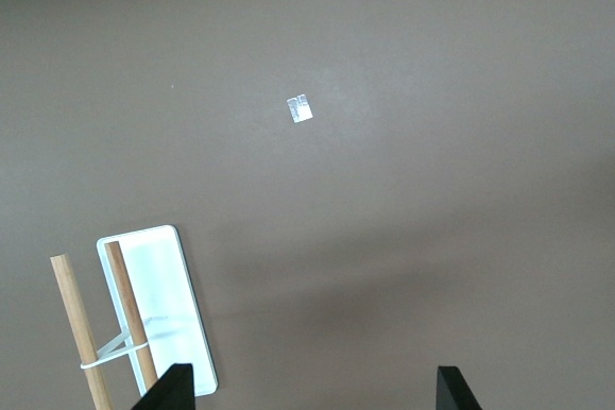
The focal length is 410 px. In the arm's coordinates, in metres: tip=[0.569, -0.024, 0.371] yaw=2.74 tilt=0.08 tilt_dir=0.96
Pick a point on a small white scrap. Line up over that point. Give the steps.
Small white scrap: pixel (299, 104)
Where the gripper would land: (340, 218)
Offset right in the image ≈ -0.048 m
Offset up in the image ≈ 0.144 m
Image right, in the arm's axes = (cos(yaw), sin(yaw)) = (cos(2.74), sin(2.74)) = (-0.920, 0.391)
Image up, in the arm's axes = (-sin(yaw), cos(yaw)) = (-0.391, -0.920)
Move = offset right · image right + offset up · image up = -0.048 · (-0.920, 0.391) + 0.144 · (-0.391, -0.920) = (-0.012, -0.151) m
Target = tip + move = (0.569, -0.024) + (-0.012, -0.151) = (0.557, -0.175) m
Distance to move = √((-0.012)² + (-0.151)²) = 0.151 m
Lined up before moving (within 0.02 m)? 0.151 ≥ 0.02, so no
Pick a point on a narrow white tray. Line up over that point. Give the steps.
Narrow white tray: pixel (152, 251)
Where the gripper would land: (340, 218)
Offset right in the image ≈ -0.246 m
Offset up in the image ≈ -0.039 m
Image right, in the arm's axes = (cos(yaw), sin(yaw)) = (cos(2.74), sin(2.74)) = (-0.920, 0.391)
Image up, in the arm's axes = (-sin(yaw), cos(yaw)) = (-0.391, -0.920)
Move = offset right · image right + offset up · image up = -0.246 · (-0.920, 0.391) + (-0.039) · (-0.391, -0.920) = (0.242, -0.060) m
Target = tip + move = (0.569, -0.024) + (0.242, -0.060) = (0.811, -0.084) m
Distance to move = √(0.242² + (-0.060)²) = 0.249 m
Lined up before moving (within 0.02 m)? 0.249 ≥ 0.02, so no
